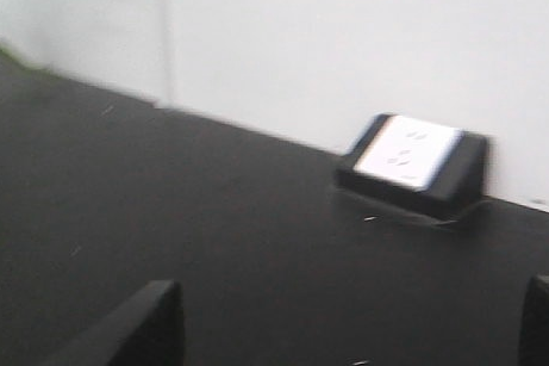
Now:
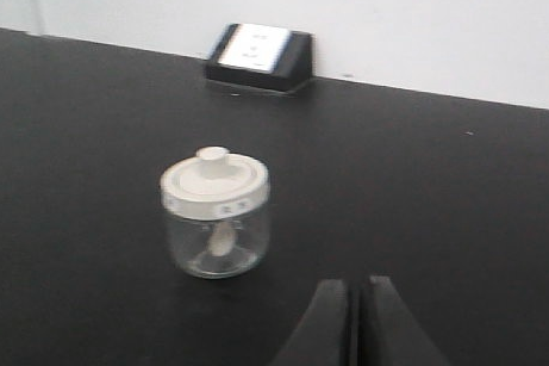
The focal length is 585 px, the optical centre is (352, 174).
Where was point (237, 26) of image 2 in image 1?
[387, 119]
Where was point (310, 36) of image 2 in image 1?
[487, 140]
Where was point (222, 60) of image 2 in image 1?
[359, 165]
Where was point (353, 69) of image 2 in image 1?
[547, 194]
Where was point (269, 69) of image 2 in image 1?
[423, 185]
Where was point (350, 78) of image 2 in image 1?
[542, 205]
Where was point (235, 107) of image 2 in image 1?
[366, 242]
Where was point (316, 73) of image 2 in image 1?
[489, 192]
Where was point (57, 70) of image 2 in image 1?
[165, 158]
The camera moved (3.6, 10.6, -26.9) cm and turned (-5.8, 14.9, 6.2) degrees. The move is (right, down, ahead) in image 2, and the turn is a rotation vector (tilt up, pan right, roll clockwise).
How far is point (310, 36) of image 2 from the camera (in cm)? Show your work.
In image 1: (487, 140)
Lens distortion: small
Without the rotation = (487, 140) rotated by (5.8, -14.9, -6.2) degrees = (326, 75)
Disparity in y = 75 - 36 = 39 px
Pixels from centre = 75 - 174 = -99 px
Depth = (focal length * move down - pixels from centre * move ahead) / disparity = (585 * 10.6 - (-99) * (-26.9)) / 39 = (6201 - 2663.1) / 39 = 3537.9 / 39 = 90.7 cm
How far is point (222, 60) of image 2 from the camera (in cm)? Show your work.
In image 1: (359, 165)
Lens distortion: small
Without the rotation = (359, 165) rotated by (5.8, -14.9, -6.2) degrees = (199, 112)
Disparity in y = 112 - 60 = 52 px
Pixels from centre = 112 - 174 = -62 px
Depth = (focal length * move down - pixels from centre * move ahead) / disparity = (585 * 10.6 - (-62) * (-26.9)) / 52 = (6201 - 1667.8) / 52 = 4533.2 / 52 = 87.2 cm
